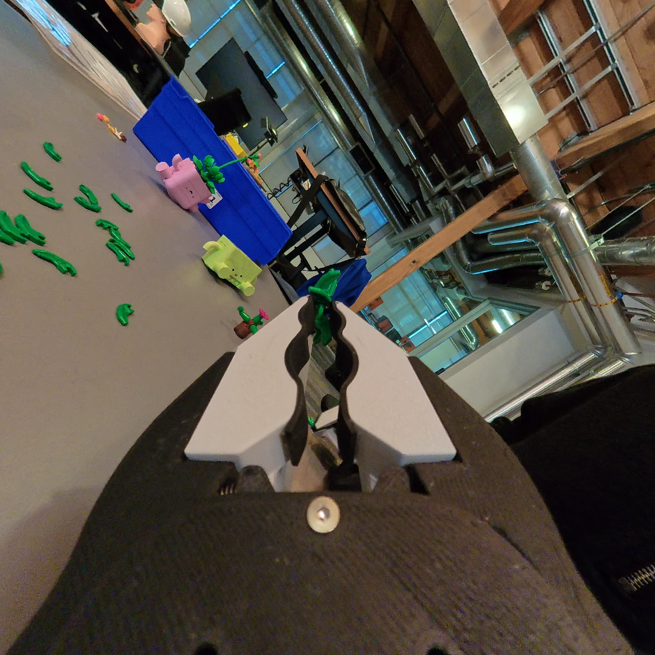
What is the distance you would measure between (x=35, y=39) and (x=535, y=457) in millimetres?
752

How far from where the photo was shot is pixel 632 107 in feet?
7.01

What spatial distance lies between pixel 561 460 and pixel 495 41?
3072 millimetres

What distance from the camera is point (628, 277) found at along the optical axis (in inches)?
99.13

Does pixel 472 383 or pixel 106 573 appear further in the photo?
pixel 472 383

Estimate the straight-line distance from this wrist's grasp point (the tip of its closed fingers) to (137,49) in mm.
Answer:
2563

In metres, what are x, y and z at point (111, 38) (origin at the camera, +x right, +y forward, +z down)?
(-1.483, 1.883, -1.983)

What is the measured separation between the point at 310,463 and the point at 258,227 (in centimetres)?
39.3

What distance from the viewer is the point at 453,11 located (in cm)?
200.7

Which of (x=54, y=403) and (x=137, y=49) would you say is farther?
(x=137, y=49)

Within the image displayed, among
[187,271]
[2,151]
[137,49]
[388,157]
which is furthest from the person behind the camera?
[388,157]

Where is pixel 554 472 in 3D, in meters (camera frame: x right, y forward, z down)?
(0.225, 0.273, 0.144)

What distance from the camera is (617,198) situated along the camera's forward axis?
261.8cm

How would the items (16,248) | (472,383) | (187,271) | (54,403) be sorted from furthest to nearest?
1. (472,383)
2. (187,271)
3. (16,248)
4. (54,403)

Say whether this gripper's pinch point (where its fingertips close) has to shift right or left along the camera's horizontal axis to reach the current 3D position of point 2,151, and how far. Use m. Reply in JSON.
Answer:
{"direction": "left", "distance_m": 0.203}

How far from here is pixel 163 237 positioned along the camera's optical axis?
29.0cm

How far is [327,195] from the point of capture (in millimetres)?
1690

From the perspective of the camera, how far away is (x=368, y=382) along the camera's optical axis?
0.08m

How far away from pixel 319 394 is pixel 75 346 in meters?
0.43

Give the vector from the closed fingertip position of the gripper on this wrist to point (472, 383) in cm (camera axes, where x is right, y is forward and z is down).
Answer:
(156.5, 281.8, 62.1)

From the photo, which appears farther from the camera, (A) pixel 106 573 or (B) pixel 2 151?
(B) pixel 2 151

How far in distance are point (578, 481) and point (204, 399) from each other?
13.31 inches

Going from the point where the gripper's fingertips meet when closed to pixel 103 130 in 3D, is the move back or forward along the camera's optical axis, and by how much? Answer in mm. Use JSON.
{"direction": "forward", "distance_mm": 180}

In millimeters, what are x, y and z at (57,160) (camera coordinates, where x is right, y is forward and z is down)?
(-210, 213, -130)

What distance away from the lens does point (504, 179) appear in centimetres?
312.2

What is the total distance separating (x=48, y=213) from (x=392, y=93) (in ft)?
17.69

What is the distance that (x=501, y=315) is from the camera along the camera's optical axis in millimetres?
4320
